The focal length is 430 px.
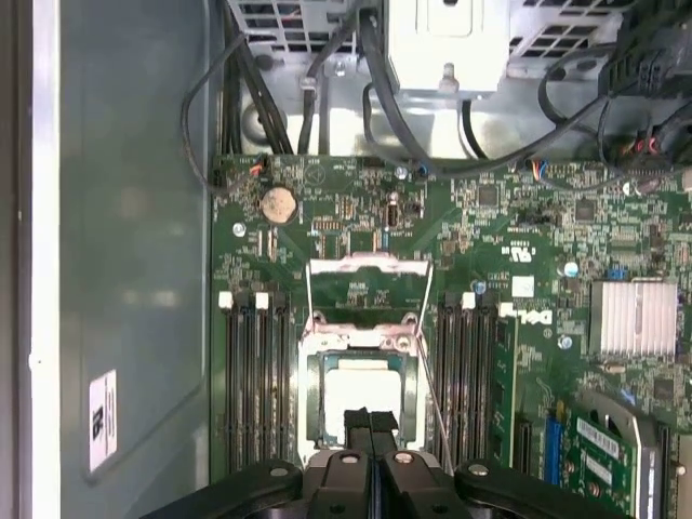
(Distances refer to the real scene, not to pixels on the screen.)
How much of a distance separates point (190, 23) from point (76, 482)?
0.703 feet

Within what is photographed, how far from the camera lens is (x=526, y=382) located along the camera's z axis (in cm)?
26.0

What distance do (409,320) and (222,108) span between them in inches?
6.93

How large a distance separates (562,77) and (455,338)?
18.0 centimetres

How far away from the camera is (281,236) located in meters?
0.257

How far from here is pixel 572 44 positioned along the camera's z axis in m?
0.242

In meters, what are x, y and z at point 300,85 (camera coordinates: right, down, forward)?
(-0.029, -0.111, 0.265)

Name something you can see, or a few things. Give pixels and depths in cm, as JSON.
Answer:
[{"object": "metal load plate", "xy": [370, 283], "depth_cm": 25.8}, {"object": "cpu", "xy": [362, 393], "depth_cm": 25.1}, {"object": "thin lever", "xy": [436, 404], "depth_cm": 25.7}]

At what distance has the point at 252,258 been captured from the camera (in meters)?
0.258

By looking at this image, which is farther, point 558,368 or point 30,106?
point 558,368

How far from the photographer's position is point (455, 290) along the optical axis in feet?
0.845

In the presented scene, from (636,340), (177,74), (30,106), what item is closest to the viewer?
(30,106)

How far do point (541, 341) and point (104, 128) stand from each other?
25.0 centimetres

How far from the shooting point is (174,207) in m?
0.209

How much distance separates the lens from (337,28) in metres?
0.231

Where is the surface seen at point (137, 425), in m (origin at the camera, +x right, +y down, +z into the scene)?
(-0.085, 0.066, 0.174)

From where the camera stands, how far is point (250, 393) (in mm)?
257

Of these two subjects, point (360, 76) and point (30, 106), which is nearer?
point (30, 106)
